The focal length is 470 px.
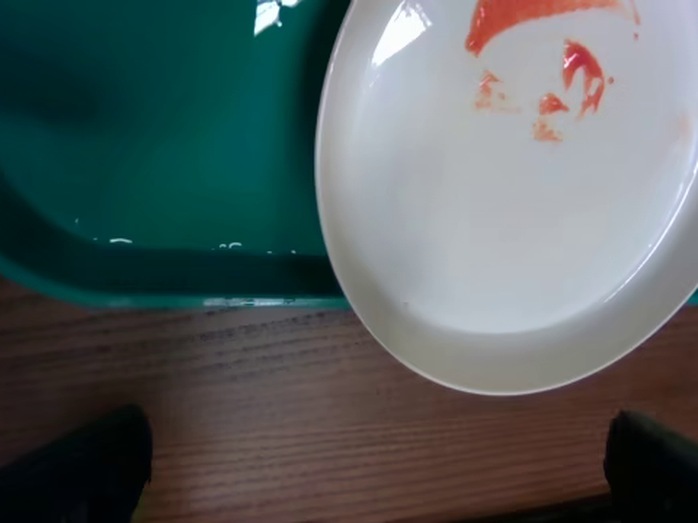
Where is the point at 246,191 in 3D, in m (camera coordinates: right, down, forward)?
(-0.034, -0.024, 0.161)

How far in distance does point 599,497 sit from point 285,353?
0.264 m

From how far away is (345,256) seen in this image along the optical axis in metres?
0.152

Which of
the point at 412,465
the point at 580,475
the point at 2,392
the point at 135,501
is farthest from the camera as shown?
the point at 580,475

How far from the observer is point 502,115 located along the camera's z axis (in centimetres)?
16.3

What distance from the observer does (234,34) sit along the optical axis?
0.461 feet

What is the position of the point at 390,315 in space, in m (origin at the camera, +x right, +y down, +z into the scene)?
(0.015, 0.020, 0.169)

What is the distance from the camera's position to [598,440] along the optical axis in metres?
0.285

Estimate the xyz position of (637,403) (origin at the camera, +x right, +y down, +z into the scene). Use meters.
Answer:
(0.180, 0.089, 0.281)

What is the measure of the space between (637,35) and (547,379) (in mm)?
135

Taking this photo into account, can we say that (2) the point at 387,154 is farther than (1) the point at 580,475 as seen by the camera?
No

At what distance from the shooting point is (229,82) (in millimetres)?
146

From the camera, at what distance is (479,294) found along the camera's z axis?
0.186 m

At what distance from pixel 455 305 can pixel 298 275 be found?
0.207ft

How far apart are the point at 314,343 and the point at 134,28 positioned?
125 mm

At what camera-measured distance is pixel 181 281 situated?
0.156 meters

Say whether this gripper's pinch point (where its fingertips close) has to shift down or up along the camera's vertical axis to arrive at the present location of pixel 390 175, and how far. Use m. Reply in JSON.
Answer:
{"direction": "up", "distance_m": 0.063}

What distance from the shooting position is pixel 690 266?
0.192 m

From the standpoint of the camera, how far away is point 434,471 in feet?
0.827

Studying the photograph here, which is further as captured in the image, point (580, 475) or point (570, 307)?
point (580, 475)

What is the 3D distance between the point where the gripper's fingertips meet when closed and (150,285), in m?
0.092

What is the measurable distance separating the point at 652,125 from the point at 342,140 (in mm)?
128

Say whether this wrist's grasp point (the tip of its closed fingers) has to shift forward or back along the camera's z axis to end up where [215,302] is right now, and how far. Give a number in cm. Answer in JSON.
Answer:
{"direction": "forward", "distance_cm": 6.2}

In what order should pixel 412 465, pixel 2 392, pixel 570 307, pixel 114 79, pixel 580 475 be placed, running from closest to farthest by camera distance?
1. pixel 114 79
2. pixel 2 392
3. pixel 570 307
4. pixel 412 465
5. pixel 580 475

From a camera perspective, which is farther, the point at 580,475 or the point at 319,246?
the point at 580,475

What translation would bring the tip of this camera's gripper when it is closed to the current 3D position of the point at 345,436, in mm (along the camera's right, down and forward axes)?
(-7, 49, 128)

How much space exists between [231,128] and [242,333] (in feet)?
0.254
